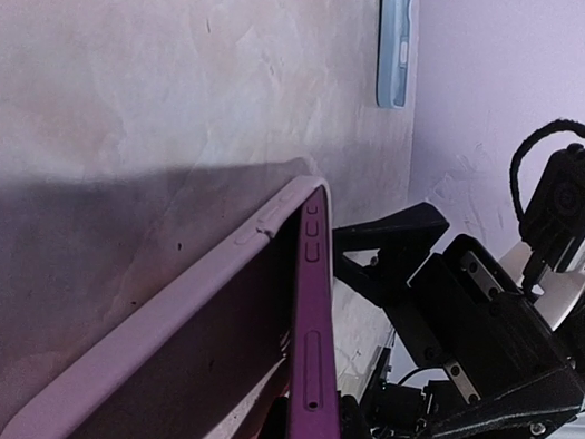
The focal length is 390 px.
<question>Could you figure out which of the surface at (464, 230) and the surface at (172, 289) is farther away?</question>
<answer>It's the surface at (464, 230).</answer>
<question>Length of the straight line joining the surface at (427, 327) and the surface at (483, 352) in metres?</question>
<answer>Looks like 0.036 metres.</answer>
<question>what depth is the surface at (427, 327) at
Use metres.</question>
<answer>It's roughly 0.201 metres from the lens.</answer>
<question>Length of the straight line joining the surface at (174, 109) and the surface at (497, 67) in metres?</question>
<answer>That's roughly 0.587 metres.</answer>
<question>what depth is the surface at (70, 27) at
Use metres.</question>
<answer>0.055 metres.</answer>
